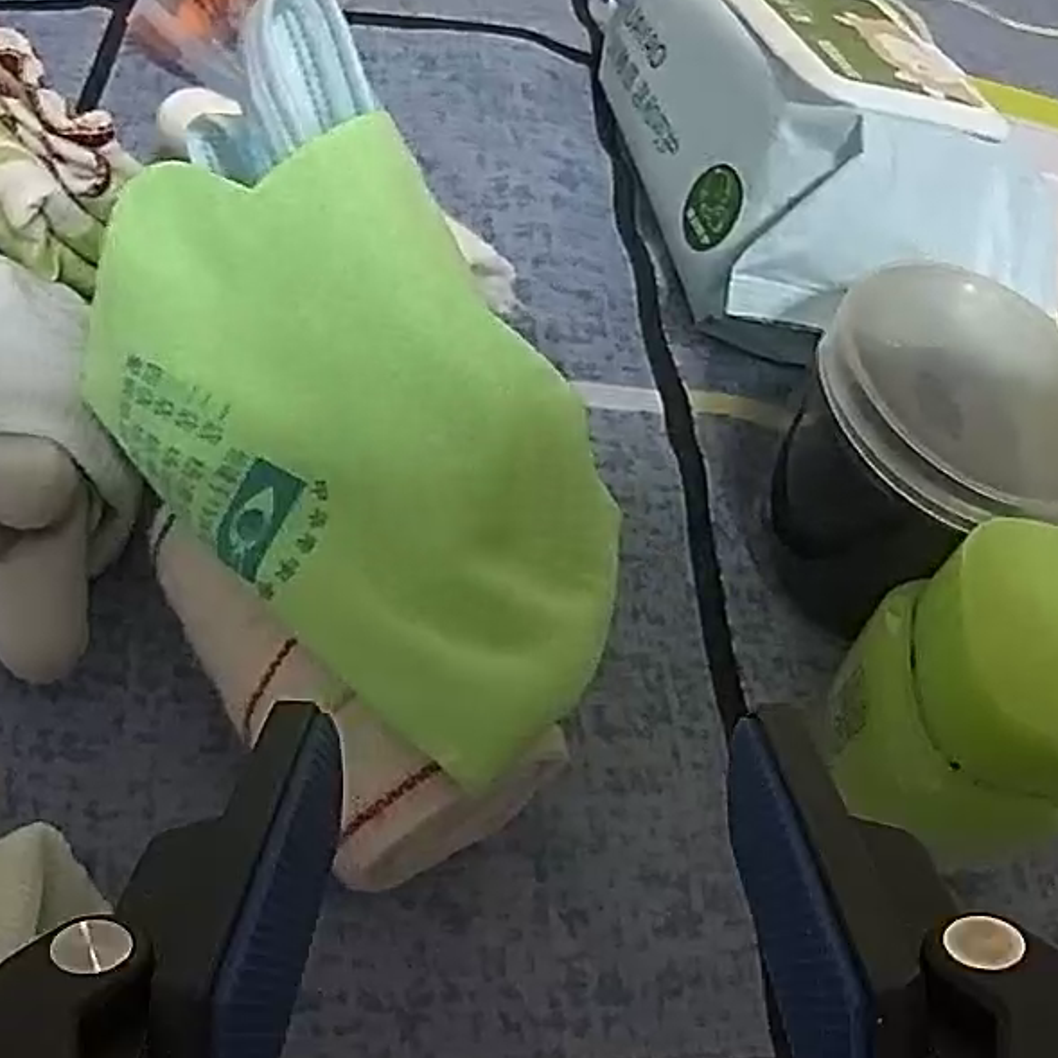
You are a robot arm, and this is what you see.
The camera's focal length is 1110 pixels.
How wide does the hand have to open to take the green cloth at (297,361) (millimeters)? 57mm
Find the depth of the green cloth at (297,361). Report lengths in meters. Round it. 0.16m
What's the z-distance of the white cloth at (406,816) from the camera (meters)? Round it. 0.15m
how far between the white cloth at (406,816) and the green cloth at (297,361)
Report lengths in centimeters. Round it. 7cm
